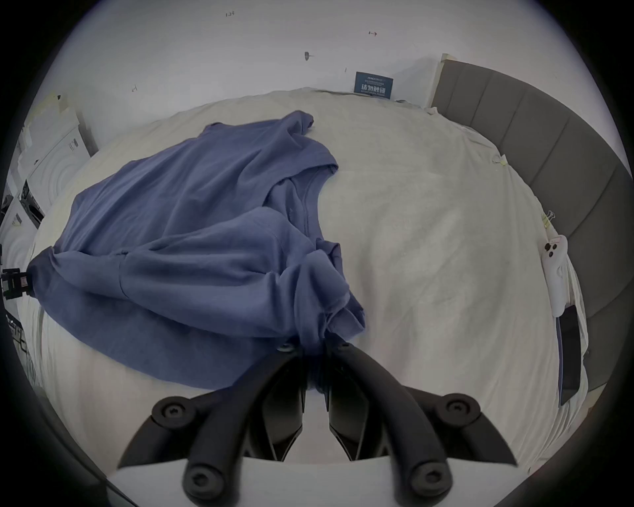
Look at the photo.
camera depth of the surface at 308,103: 0.409 m
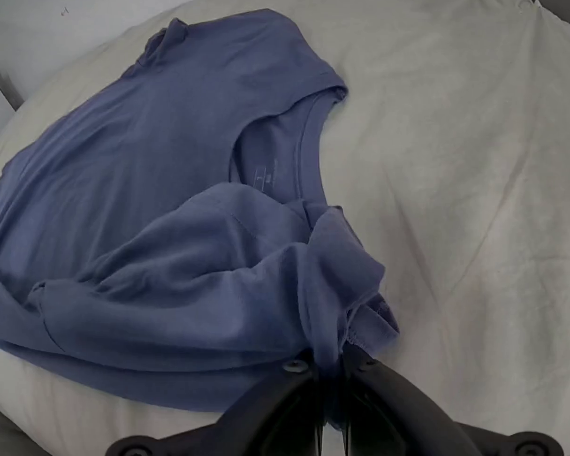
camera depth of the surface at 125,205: 0.190 m
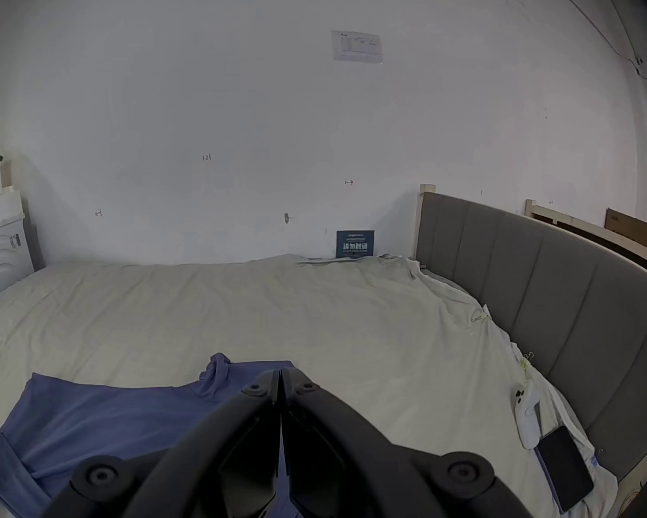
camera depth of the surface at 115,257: 1.011 m
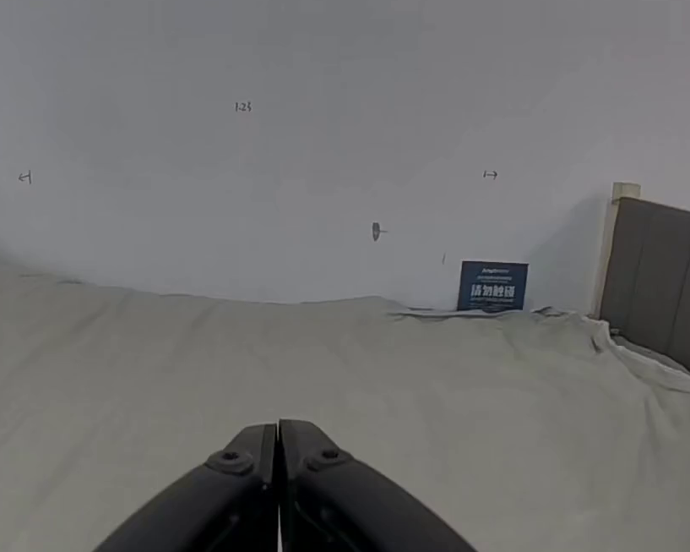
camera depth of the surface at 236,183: 1.137 m
